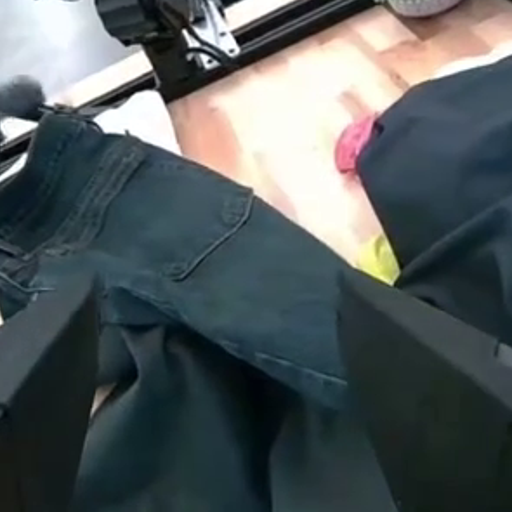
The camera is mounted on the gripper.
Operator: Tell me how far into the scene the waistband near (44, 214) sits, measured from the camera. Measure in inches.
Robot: 19.8 inches, roughly.
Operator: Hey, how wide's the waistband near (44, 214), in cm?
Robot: 9.0 centimeters or so.
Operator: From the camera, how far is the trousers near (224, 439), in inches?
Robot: That's 14.0 inches.
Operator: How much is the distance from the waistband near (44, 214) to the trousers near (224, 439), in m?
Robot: About 0.254 meters, straight-line.
